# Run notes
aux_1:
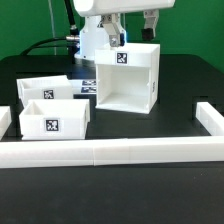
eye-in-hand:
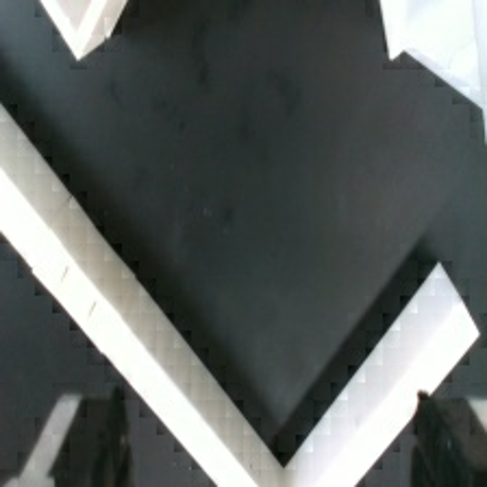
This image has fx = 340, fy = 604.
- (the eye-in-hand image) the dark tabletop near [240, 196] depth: 23.0 cm
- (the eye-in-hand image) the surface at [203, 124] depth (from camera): 21.8 cm
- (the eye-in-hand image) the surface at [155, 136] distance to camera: 21.9 cm
